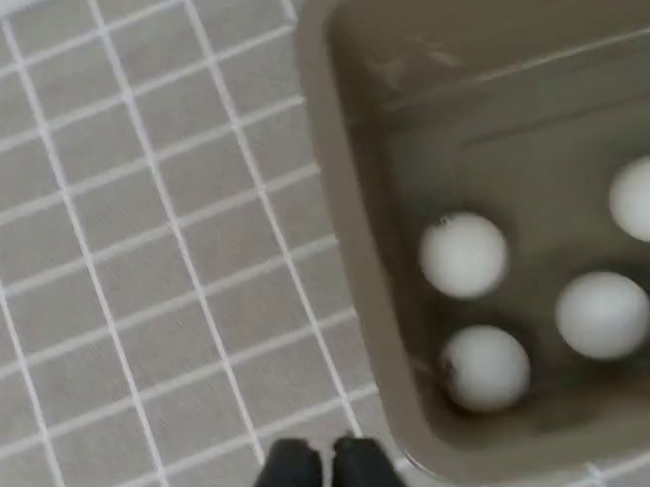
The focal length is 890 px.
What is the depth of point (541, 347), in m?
0.417
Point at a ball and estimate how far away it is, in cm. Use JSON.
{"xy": [602, 304], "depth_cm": 39.9}
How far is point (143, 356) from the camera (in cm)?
43.8
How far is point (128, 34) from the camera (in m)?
0.469
